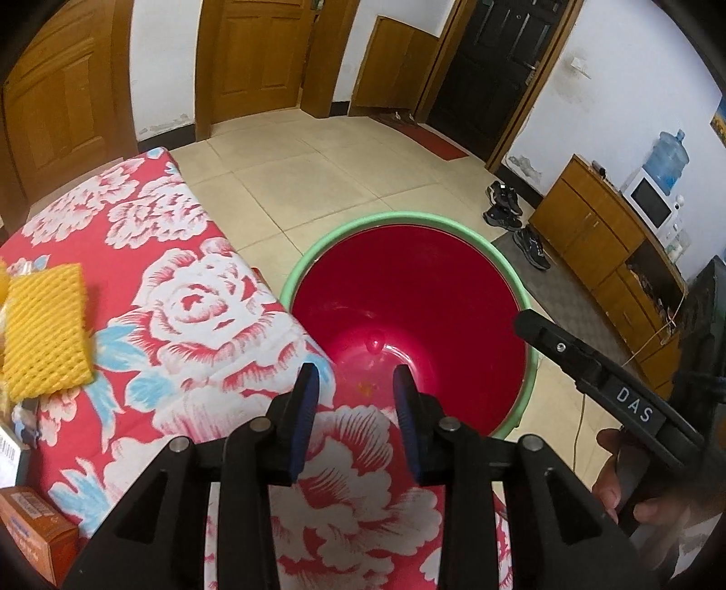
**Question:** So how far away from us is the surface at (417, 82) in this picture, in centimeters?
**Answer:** Roughly 183.4 centimeters.

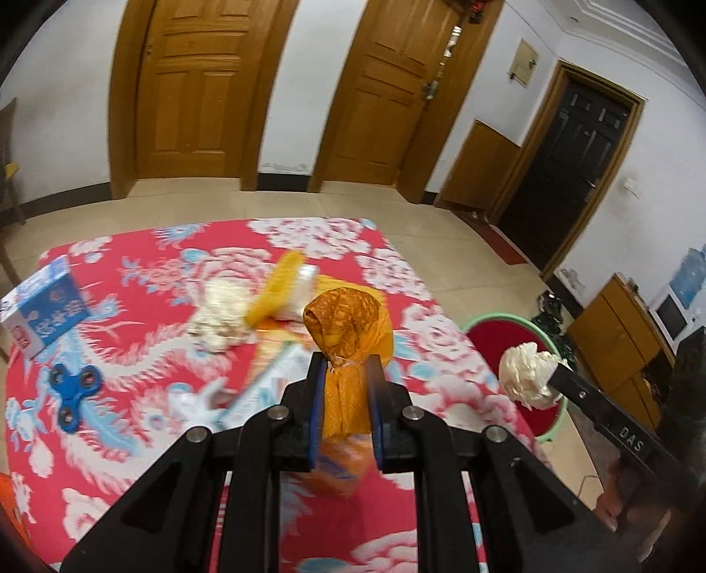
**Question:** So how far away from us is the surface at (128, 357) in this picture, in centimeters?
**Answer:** Roughly 18.4 centimeters.

